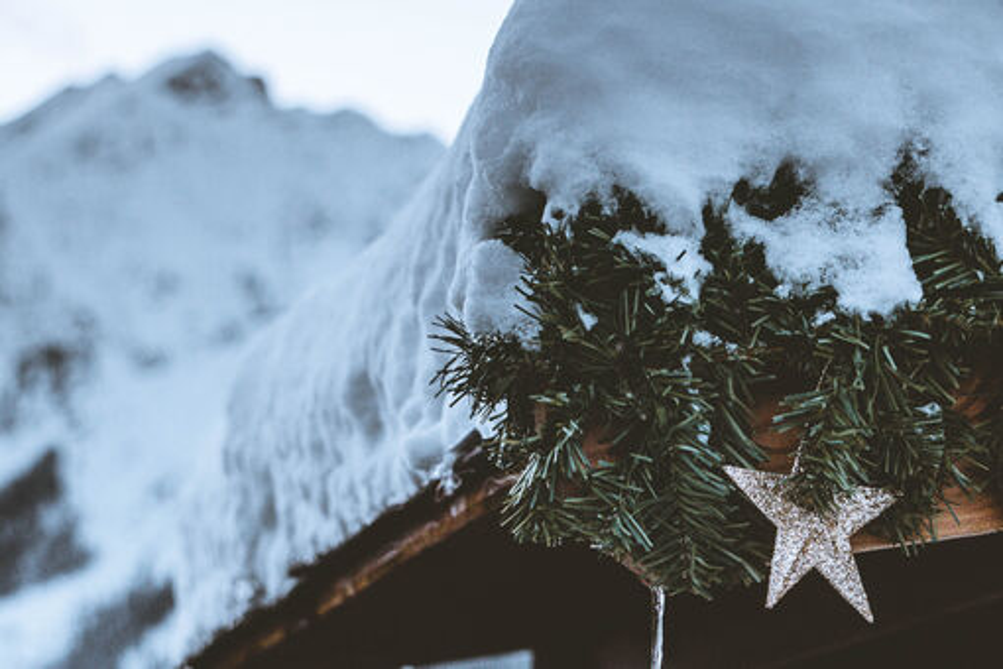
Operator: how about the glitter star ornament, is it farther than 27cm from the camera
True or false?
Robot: true
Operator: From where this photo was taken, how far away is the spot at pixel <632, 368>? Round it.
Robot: approx. 64cm
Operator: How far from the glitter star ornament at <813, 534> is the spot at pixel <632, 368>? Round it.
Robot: approx. 18cm
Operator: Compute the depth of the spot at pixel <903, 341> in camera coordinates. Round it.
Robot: approx. 64cm
